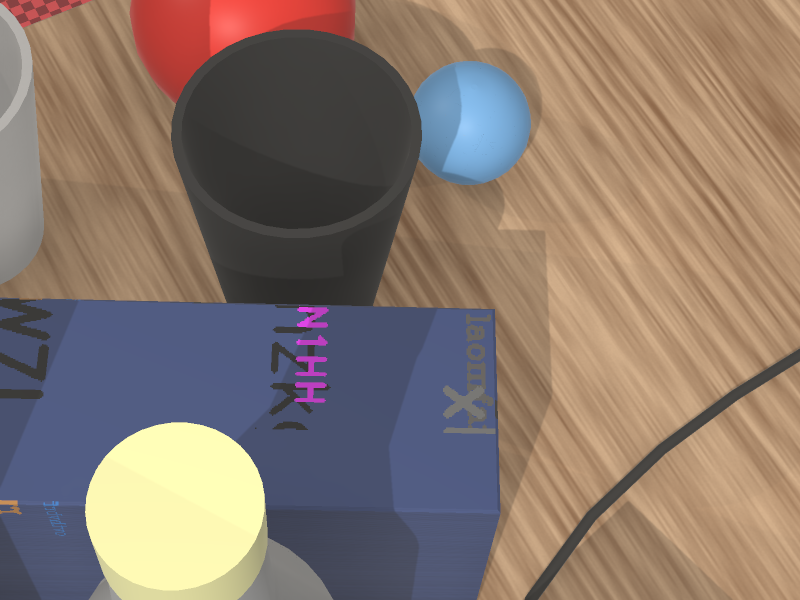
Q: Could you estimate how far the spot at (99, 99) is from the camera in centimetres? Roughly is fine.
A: 59cm
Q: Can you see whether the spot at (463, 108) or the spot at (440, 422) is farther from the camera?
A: The spot at (463, 108)
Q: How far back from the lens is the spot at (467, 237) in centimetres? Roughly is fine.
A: 57cm
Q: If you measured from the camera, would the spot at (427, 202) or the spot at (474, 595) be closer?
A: The spot at (474, 595)
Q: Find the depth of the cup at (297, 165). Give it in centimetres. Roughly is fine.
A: 53cm
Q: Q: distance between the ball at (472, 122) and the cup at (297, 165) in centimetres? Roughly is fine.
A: 6cm
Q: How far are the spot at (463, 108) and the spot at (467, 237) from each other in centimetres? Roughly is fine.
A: 5cm
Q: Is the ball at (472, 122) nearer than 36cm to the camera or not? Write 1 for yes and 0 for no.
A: 0
